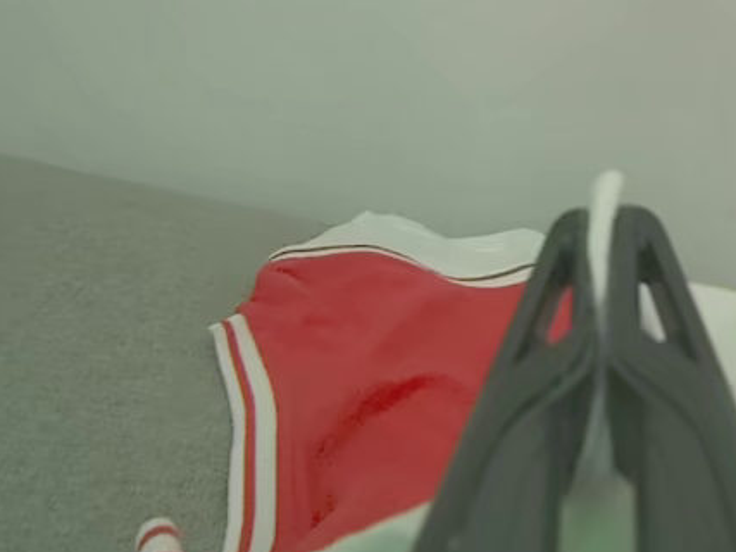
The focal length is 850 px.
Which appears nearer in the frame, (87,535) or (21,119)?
(87,535)

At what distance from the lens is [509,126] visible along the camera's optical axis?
61.1cm

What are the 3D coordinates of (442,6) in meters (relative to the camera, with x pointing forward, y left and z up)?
(0.580, -0.051, 0.188)

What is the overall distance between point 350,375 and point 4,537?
12.6 centimetres

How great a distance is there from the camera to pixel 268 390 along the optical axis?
1.104ft

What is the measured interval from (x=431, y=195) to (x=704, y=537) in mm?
585

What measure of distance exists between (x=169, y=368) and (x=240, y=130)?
1.072 feet

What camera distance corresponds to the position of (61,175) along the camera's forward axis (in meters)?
0.502

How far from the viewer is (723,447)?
6.9 centimetres

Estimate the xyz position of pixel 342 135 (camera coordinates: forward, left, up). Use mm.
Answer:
(631, 16, 103)

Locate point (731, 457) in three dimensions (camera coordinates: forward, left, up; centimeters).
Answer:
(6.8, -3.1, -1.6)

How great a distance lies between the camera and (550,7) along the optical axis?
1.868ft

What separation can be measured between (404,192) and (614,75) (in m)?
0.180

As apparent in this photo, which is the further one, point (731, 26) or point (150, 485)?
point (731, 26)

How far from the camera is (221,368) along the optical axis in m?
0.350

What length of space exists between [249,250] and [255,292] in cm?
4.5

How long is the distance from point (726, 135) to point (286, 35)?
32.8cm

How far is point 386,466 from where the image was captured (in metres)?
0.301

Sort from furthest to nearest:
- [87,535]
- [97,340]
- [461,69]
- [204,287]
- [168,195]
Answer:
[461,69], [168,195], [204,287], [97,340], [87,535]

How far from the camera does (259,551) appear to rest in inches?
10.61

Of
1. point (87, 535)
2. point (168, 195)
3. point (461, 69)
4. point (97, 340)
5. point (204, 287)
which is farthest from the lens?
point (461, 69)

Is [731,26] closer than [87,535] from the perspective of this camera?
No

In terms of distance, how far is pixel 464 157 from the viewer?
0.626 meters
